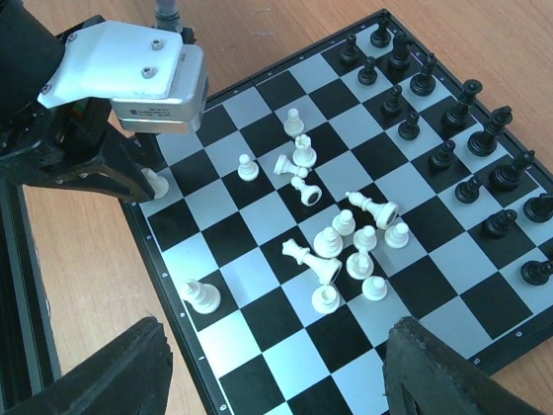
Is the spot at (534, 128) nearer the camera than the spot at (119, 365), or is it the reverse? The spot at (119, 365)
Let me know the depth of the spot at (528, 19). 346 mm
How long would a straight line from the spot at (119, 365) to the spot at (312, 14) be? 381 mm
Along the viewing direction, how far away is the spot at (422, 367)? 73 mm
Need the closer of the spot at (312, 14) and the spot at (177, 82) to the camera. The spot at (177, 82)
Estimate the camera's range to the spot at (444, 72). 313 mm
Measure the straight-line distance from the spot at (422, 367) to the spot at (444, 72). 298 mm
